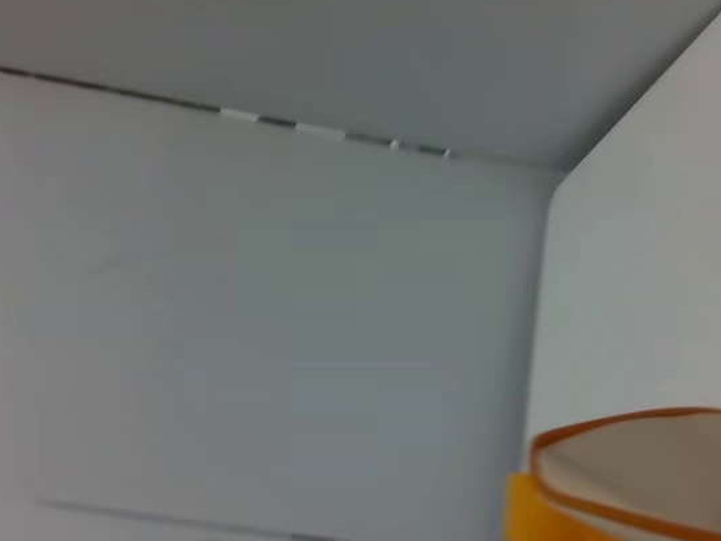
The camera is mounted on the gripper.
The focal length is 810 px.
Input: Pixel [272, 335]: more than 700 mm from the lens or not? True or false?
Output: true
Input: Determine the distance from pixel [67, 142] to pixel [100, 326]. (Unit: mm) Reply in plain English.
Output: ~209 mm
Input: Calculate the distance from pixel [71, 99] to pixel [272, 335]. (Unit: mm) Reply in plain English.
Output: Estimated: 345 mm.
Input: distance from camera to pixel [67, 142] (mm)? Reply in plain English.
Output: 913 mm, roughly.
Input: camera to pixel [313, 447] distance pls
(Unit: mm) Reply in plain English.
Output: It's 867 mm away.
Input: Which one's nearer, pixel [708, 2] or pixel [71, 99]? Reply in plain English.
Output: Pixel [708, 2], by the look of it.
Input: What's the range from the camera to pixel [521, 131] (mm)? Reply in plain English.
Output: Around 864 mm.
